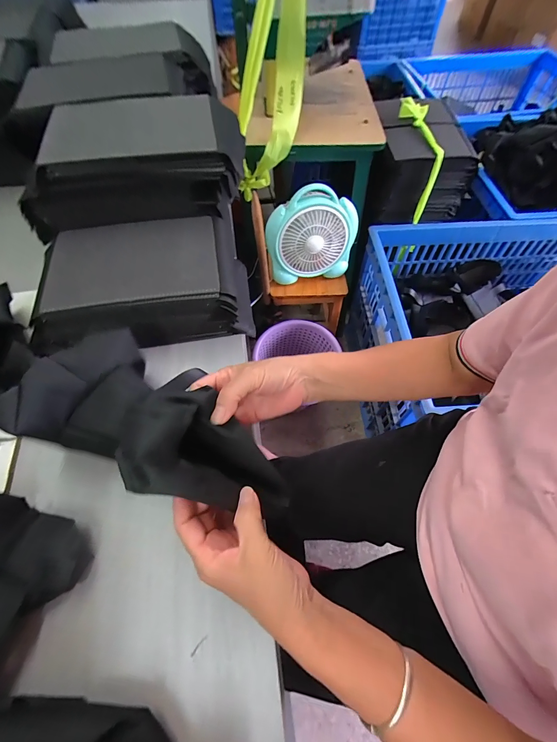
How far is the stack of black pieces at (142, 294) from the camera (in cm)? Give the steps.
Opposite edges: (35, 298), (246, 274)
Actual size: about 31.1 cm
Size in the image = sqrt((246 - 35)^2 + (298 - 274)^2) = 212 px
Focal length: about 320 px
Distance from the camera = focal length * actual size / size in the image = 320 * 31.1 / 212 = 46.9 cm
